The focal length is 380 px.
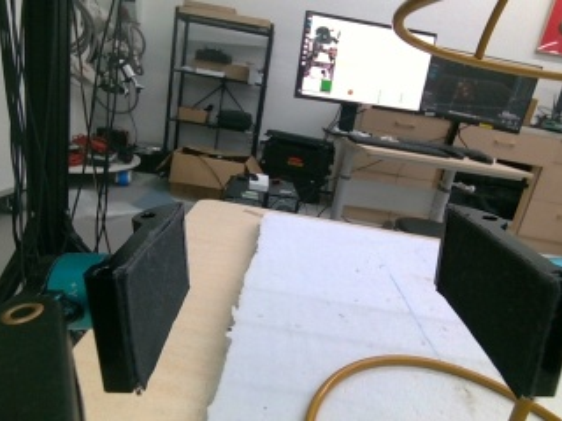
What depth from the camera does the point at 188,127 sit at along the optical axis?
10.982ft

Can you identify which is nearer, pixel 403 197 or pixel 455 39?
pixel 403 197

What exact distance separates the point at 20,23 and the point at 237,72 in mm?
2197

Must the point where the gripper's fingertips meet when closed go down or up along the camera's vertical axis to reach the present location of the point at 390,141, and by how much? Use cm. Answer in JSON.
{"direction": "up", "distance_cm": 33.5}

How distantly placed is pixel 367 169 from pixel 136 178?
5.889ft

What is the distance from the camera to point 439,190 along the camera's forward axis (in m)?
2.148

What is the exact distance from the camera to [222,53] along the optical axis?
10.184 ft

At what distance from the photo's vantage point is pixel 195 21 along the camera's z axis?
2927mm

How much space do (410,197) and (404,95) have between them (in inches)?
23.56

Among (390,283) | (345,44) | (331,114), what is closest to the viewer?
(390,283)

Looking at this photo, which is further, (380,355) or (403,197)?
(403,197)

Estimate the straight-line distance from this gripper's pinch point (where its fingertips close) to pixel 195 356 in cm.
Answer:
16.9

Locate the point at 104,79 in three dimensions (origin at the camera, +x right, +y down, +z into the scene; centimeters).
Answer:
(-121.5, -90.1, 259.5)

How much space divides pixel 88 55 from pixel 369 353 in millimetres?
2857

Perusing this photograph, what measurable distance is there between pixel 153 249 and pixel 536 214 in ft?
11.039

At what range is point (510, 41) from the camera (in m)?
2.961

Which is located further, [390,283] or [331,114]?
[331,114]

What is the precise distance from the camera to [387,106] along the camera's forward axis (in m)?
1.834

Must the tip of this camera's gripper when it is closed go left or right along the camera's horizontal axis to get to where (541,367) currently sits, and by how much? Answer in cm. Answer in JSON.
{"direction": "right", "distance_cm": 4.4}

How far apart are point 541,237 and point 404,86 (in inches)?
75.86

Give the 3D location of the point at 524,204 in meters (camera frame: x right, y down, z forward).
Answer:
(1.793, -0.046, 2.819)

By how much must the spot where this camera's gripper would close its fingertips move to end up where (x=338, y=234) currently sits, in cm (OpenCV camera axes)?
(6.3, 2.2, 36.4)

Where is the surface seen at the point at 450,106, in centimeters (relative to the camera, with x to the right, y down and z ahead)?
(86.2, -53.3, 194.6)

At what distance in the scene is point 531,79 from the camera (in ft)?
6.135

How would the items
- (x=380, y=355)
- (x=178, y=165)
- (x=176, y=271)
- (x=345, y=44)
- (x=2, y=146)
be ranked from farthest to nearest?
(x=178, y=165) → (x=2, y=146) → (x=345, y=44) → (x=380, y=355) → (x=176, y=271)

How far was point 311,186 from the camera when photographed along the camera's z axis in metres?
2.689

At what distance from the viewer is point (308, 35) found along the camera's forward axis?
5.550 feet
